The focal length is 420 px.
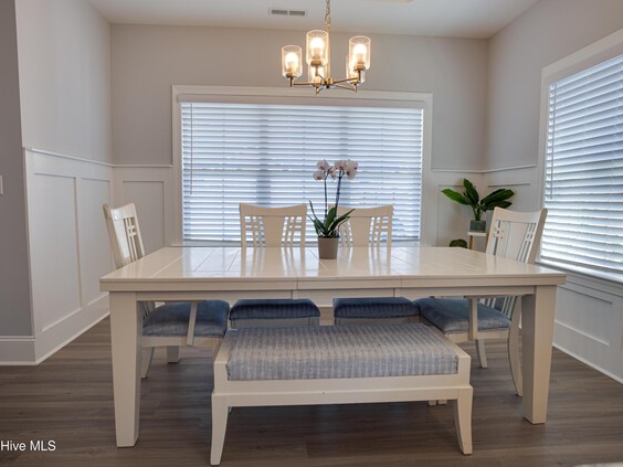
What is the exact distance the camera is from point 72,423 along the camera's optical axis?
199 cm

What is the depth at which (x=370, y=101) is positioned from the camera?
4150 millimetres

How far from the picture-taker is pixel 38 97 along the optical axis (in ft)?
9.08

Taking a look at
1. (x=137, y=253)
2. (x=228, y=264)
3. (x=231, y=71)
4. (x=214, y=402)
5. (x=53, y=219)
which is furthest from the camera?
(x=231, y=71)

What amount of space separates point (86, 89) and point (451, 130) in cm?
343

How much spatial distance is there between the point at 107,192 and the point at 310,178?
1.95 m

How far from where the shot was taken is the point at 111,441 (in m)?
1.85

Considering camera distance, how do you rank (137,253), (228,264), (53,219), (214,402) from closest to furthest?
1. (214,402)
2. (228,264)
3. (137,253)
4. (53,219)

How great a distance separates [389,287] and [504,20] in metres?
3.29

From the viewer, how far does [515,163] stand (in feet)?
12.4

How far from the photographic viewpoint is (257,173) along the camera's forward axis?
418 cm

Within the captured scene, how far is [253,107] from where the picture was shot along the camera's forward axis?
13.4 feet

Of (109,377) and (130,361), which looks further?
(109,377)

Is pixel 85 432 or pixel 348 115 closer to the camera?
pixel 85 432

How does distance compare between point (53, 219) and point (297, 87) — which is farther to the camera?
point (297, 87)

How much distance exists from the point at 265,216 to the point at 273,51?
198 cm

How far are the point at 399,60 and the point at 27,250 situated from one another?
359 cm

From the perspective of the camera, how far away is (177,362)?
278cm

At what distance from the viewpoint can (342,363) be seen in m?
1.68

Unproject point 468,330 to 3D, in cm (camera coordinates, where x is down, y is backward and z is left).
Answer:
(49, -210, -80)

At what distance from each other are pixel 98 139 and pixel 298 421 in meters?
3.04

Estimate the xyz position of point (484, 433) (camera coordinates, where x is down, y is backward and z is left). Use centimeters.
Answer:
(93, -194, -81)

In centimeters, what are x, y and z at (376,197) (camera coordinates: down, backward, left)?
(-38, -431, -67)
